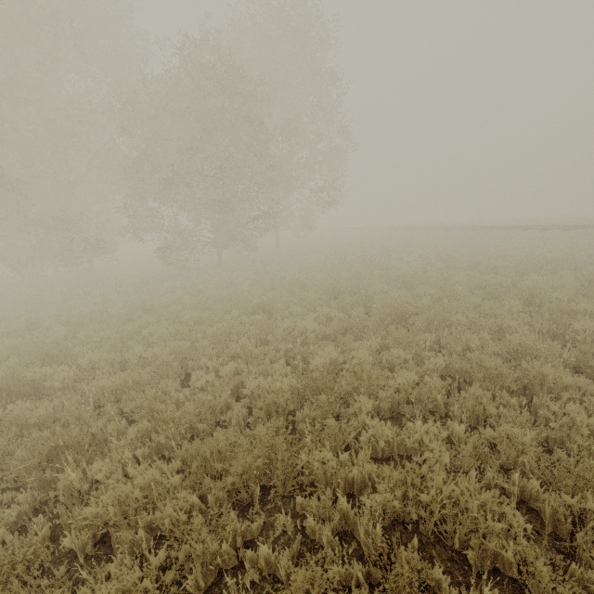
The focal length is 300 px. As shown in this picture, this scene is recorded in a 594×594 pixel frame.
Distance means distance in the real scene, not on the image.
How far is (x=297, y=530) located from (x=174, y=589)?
4.01 ft

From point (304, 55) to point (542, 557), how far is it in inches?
969

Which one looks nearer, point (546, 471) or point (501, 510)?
point (501, 510)

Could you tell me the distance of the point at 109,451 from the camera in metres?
4.54

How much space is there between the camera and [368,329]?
299 inches

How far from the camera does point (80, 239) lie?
16.0m

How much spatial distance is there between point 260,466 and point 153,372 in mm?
4231

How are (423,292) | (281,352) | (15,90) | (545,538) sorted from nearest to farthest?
(545,538) → (281,352) → (423,292) → (15,90)

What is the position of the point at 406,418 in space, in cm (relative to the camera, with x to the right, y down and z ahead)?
(166, 185, 453)

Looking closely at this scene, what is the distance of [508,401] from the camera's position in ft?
14.8

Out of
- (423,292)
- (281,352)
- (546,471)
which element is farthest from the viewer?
(423,292)

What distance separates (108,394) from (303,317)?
15.9 feet

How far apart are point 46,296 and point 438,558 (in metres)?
18.2

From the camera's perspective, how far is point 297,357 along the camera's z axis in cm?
634

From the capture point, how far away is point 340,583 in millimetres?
2646

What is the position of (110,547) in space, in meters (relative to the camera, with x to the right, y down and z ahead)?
(-1.99, 2.68, 3.18)

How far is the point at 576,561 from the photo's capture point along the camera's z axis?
2.57 metres

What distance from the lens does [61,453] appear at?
12.8 feet

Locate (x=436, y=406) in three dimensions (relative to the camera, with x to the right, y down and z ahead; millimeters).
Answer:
(2243, 1766, 4770)

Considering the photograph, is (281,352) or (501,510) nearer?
(501,510)

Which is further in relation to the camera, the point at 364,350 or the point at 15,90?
the point at 15,90

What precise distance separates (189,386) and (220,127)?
13.5 meters
